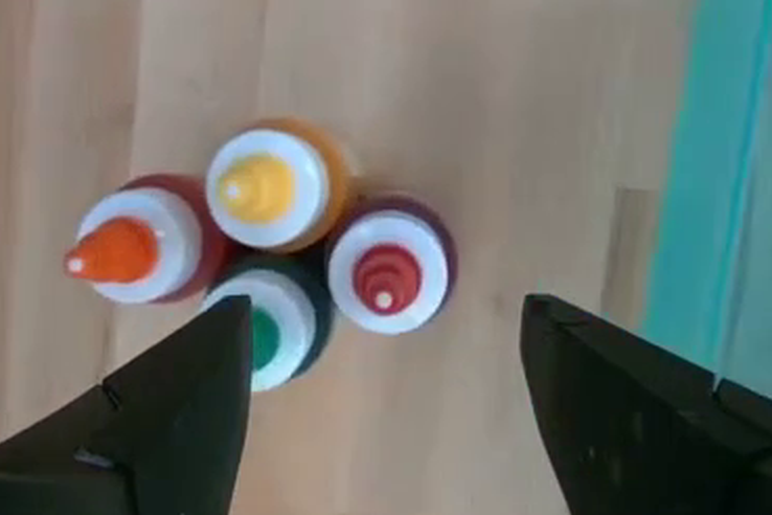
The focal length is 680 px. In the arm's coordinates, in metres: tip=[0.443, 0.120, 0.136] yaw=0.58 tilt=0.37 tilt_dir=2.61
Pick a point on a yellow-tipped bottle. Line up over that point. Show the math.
Yellow-tipped bottle: at (275, 185)
Going straight down, the gripper lands at: (416, 293)
Error right in the image: about -0.031 m
Error up in the image: about 0.024 m
Image right, in the arm's axes = (cos(yaw), sin(yaw)) = (cos(0.58), sin(0.58)) = (0.836, 0.548)
Image up, in the arm's axes = (-sin(yaw), cos(yaw)) = (-0.548, 0.836)
Move = error right * image right + error up * image up = -0.031 * (0.836, 0.548) + 0.024 * (-0.548, 0.836) = (-0.039, 0.003) m
Goal = tip + move = (0.443, 0.120) + (-0.039, 0.003) = (0.404, 0.123) m
Length of the move = sqrt((-0.039)^2 + 0.003^2) = 0.039 m
Lined up already (within 0.02 m)? 0.039 >= 0.02, so no
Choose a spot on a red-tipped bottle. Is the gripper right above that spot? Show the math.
Red-tipped bottle: at (390, 266)
Going straight down, the gripper lands at: (416, 293)
Error right in the image: about -0.006 m
Error up in the image: about 0.006 m
Image right, in the arm's axes = (cos(yaw), sin(yaw)) = (cos(0.58), sin(0.58)) = (0.836, 0.548)
Image up, in the arm's axes = (-sin(yaw), cos(yaw)) = (-0.548, 0.836)
Move = error right * image right + error up * image up = -0.006 * (0.836, 0.548) + 0.006 * (-0.548, 0.836) = (-0.008, 0.002) m
Goal = tip + move = (0.443, 0.120) + (-0.008, 0.002) = (0.435, 0.122) m
Length of the move = sqrt((-0.008)^2 + 0.002^2) = 0.008 m
Lined up (within 0.02 m)? 0.008 < 0.02, so yes
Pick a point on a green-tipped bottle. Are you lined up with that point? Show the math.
Green-tipped bottle: at (273, 325)
Going straight down, the gripper lands at: (416, 293)
Error right in the image: about -0.033 m
Error up in the image: about -0.008 m
Image right, in the arm's axes = (cos(yaw), sin(yaw)) = (cos(0.58), sin(0.58)) = (0.836, 0.548)
Image up, in the arm's axes = (-sin(yaw), cos(yaw)) = (-0.548, 0.836)
Move = error right * image right + error up * image up = -0.033 * (0.836, 0.548) + (-0.008) * (-0.548, 0.836) = (-0.023, -0.025) m
Goal = tip + move = (0.443, 0.120) + (-0.023, -0.025) = (0.420, 0.095) m
Length of the move = sqrt((-0.023)^2 + (-0.025)^2) = 0.034 m
Lined up (within 0.02 m)? 0.034 >= 0.02, so no
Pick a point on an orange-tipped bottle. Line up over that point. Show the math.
Orange-tipped bottle: at (137, 245)
Going straight down, the gripper lands at: (416, 293)
Error right in the image: about -0.063 m
Error up in the image: about 0.010 m
Image right, in the arm's axes = (cos(yaw), sin(yaw)) = (cos(0.58), sin(0.58)) = (0.836, 0.548)
Image up, in the arm's axes = (-sin(yaw), cos(yaw)) = (-0.548, 0.836)
Move = error right * image right + error up * image up = -0.063 * (0.836, 0.548) + 0.010 * (-0.548, 0.836) = (-0.058, -0.026) m
Goal = tip + move = (0.443, 0.120) + (-0.058, -0.026) = (0.385, 0.094) m
Length of the move = sqrt((-0.058)^2 + (-0.026)^2) = 0.064 m
Lined up already (within 0.02 m)? 0.064 >= 0.02, so no
